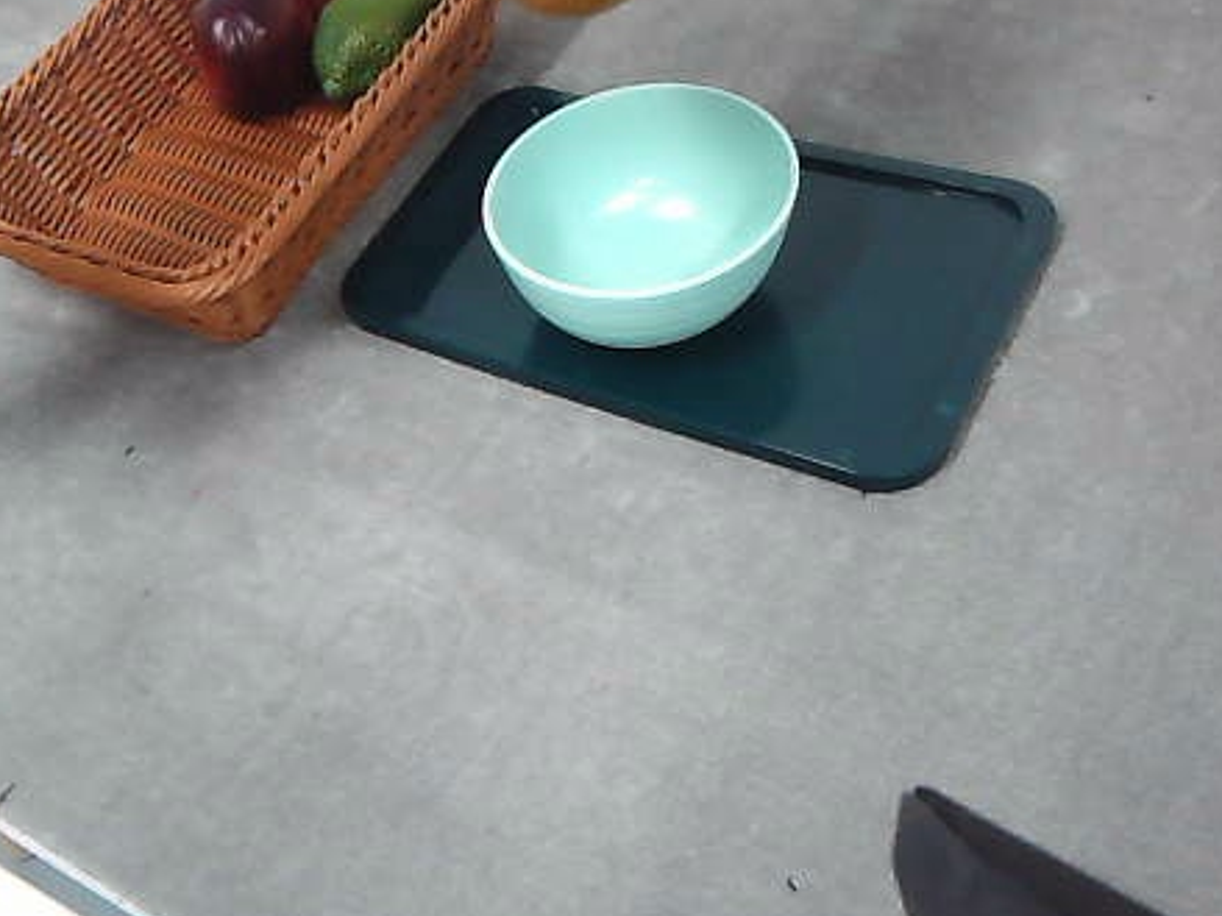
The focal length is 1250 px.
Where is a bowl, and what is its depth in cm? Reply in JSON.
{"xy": [638, 207], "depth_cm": 52.8}
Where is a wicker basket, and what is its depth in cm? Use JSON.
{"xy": [98, 174], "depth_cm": 63.4}
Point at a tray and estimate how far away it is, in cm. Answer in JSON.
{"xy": [847, 380], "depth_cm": 48.0}
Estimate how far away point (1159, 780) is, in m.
0.38
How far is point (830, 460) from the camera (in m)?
0.46
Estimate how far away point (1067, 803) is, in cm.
37.8
